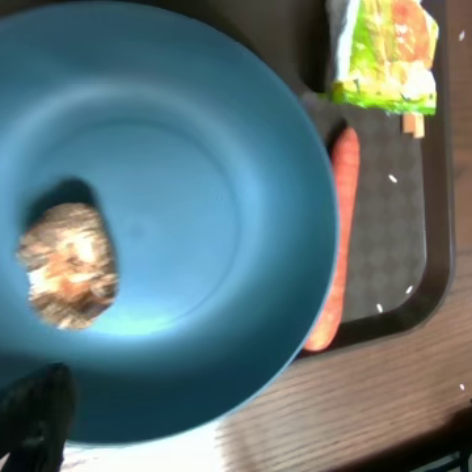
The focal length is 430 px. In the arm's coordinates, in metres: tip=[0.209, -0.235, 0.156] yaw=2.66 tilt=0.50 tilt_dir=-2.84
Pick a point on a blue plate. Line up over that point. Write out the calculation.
Blue plate: at (100, 93)
Going straight down, the gripper lands at: (177, 266)
Gap right in the picture ≈ -0.038 m
Gap up in the picture ≈ 0.092 m
Picture right, in the arm's axes = (cos(yaw), sin(yaw)) = (cos(2.66), sin(2.66)) = (-0.886, 0.463)
Picture up, in the arm's axes = (-sin(yaw), cos(yaw)) = (-0.463, -0.886)
Move = gap right × picture right + gap up × picture up = -0.038 × (-0.886, 0.463) + 0.092 × (-0.463, -0.886) = (-0.009, -0.099) m
New position = tip + move = (0.209, -0.235) + (-0.009, -0.099) = (0.200, -0.334) m
Distance to move = √((-0.009)² + (-0.099)²) = 0.099 m
Lined up to begin with (within 0.02 m)? 0.099 ≥ 0.02, so no
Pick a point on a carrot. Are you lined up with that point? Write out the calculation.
Carrot: at (348, 148)
Going straight down, the gripper lands at: (177, 266)
Gap right in the picture ≈ 0.101 m
Gap up in the picture ≈ 0.068 m
Picture right, in the arm's axes = (cos(yaw), sin(yaw)) = (cos(2.66), sin(2.66)) = (-0.886, 0.463)
Picture up, in the arm's axes = (-sin(yaw), cos(yaw)) = (-0.463, -0.886)
Move = gap right × picture right + gap up × picture up = 0.101 × (-0.886, 0.463) + 0.068 × (-0.463, -0.886) = (-0.121, -0.013) m
New position = tip + move = (0.209, -0.235) + (-0.121, -0.013) = (0.088, -0.248) m
Distance to move = √((-0.121)² + (-0.013)²) = 0.122 m
Lined up (within 0.02 m)? 0.122 ≥ 0.02, so no
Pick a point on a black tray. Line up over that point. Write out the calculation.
Black tray: at (403, 231)
Going straight down, the gripper lands at: (177, 266)
Gap right in the picture ≈ 0.153 m
Gap up in the picture ≈ 0.016 m
Picture right, in the arm's axes = (cos(yaw), sin(yaw)) = (cos(2.66), sin(2.66)) = (-0.886, 0.463)
Picture up, in the arm's axes = (-sin(yaw), cos(yaw)) = (-0.463, -0.886)
Move = gap right × picture right + gap up × picture up = 0.153 × (-0.886, 0.463) + 0.016 × (-0.463, -0.886) = (-0.143, 0.057) m
New position = tip + move = (0.209, -0.235) + (-0.143, 0.057) = (0.066, -0.178) m
Distance to move = √((-0.143)² + 0.057²) = 0.154 m
Lined up to begin with (within 0.02 m)? 0.154 ≥ 0.02, so no
